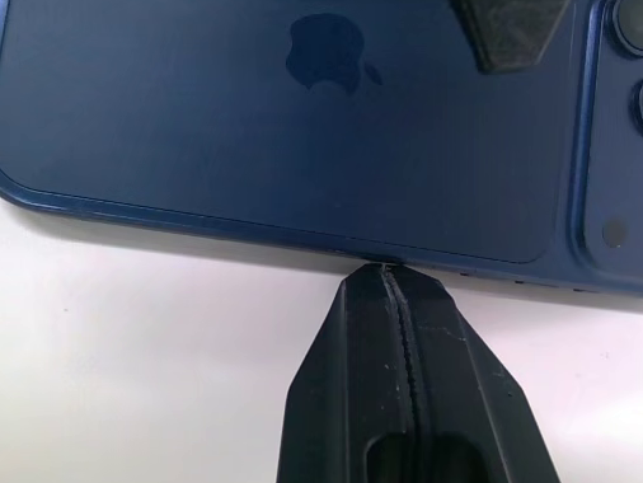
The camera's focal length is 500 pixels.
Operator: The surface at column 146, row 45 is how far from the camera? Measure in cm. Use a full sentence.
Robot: The surface at column 146, row 45 sits 8.9 centimetres from the camera.
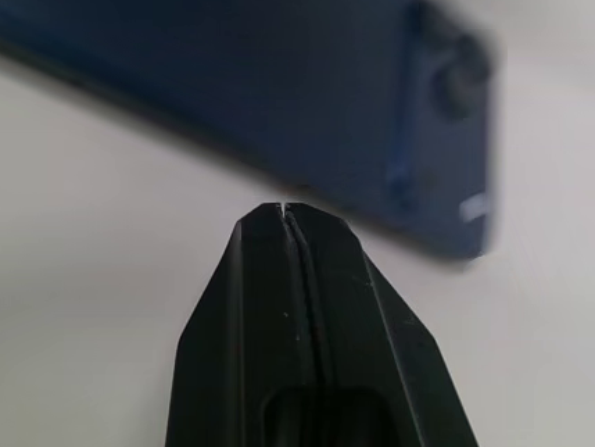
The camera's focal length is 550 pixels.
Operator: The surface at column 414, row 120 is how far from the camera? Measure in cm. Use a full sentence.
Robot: The surface at column 414, row 120 sits 16.0 centimetres from the camera.
